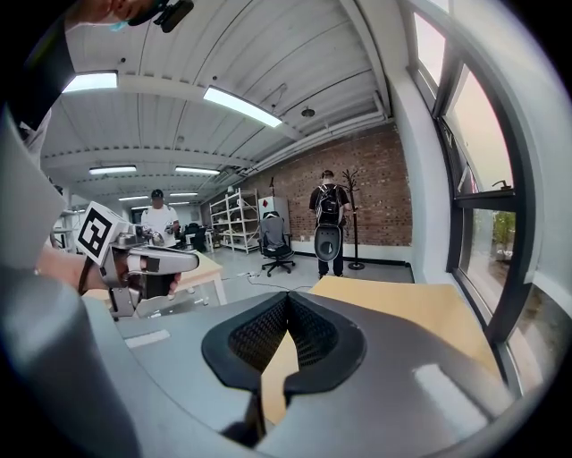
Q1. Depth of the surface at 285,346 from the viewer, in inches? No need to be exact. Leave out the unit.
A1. 12

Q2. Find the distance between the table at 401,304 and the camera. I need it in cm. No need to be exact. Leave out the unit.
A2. 34

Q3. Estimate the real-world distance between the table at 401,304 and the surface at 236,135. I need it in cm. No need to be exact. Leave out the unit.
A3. 351

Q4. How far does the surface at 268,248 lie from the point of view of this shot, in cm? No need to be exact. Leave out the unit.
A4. 259

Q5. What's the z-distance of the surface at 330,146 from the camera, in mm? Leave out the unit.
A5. 2575

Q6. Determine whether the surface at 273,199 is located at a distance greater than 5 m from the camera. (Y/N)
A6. N

